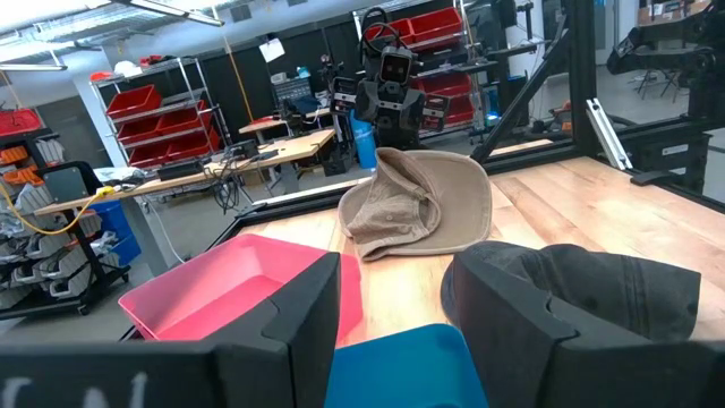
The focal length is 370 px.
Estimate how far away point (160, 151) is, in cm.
380.7
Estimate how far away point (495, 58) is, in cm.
343.7
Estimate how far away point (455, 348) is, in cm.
26.5
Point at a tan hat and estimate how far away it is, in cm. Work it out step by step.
Position in the image: (416, 211)
Edge pixels: (339, 207), (490, 193)
Size in pixels = sqrt((490 - 339)^2 + (207 - 193)^2) = 152 px
Actual size: about 22.6 cm
Depth = focal length * actual size / size in pixels = 370 * 22.6 / 152 = 55.0 cm
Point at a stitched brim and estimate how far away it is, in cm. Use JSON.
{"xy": [459, 176], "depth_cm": 53.2}
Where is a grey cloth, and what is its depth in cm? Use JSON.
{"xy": [638, 292], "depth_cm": 28.3}
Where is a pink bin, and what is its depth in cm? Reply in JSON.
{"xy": [189, 302], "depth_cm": 50.2}
